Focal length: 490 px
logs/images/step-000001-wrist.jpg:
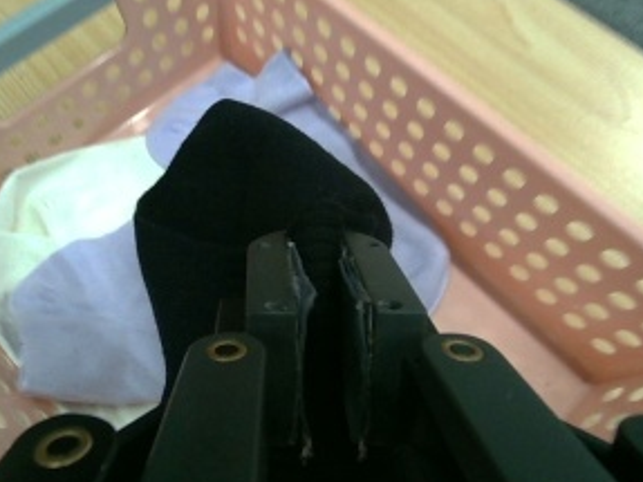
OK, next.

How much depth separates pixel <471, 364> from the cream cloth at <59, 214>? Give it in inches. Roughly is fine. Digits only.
7
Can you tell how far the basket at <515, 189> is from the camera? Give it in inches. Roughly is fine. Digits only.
8
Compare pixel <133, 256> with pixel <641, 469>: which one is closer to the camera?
pixel <641, 469>
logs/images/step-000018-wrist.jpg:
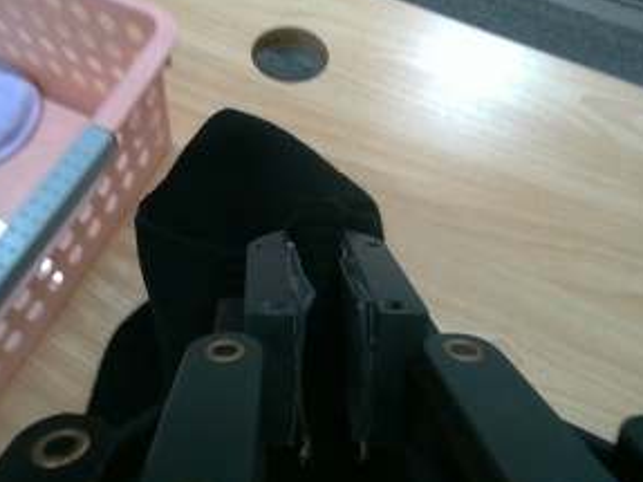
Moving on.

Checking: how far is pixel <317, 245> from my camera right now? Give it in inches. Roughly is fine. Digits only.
4
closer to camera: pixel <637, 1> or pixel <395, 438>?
pixel <395, 438>
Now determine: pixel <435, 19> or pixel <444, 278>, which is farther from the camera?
pixel <435, 19>
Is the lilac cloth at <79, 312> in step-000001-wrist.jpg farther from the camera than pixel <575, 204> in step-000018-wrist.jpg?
No
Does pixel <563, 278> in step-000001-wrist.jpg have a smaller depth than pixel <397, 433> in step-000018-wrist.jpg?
No
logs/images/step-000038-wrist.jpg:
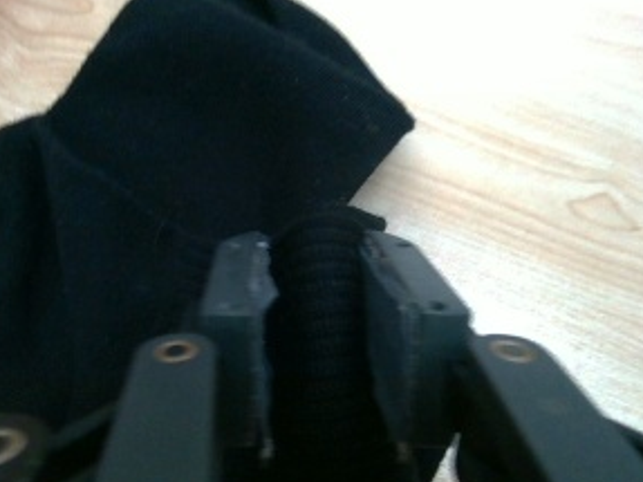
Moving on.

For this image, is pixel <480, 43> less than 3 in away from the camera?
No
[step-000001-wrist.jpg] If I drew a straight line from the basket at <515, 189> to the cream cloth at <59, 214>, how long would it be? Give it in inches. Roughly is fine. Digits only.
9
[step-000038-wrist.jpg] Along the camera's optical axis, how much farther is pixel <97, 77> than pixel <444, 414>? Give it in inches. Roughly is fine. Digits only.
2
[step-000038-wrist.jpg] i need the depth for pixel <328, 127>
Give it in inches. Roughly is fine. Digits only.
5
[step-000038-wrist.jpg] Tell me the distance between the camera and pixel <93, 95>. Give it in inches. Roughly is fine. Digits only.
5
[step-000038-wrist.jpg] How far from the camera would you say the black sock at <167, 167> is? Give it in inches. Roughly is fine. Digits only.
5
